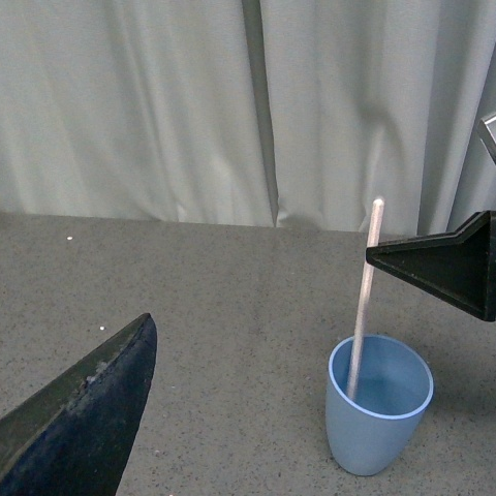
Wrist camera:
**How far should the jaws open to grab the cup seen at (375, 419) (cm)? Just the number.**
7.5

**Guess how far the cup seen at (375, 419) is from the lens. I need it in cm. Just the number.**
28.4

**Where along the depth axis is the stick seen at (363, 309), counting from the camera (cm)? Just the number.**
30.9

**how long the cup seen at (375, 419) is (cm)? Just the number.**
11.6

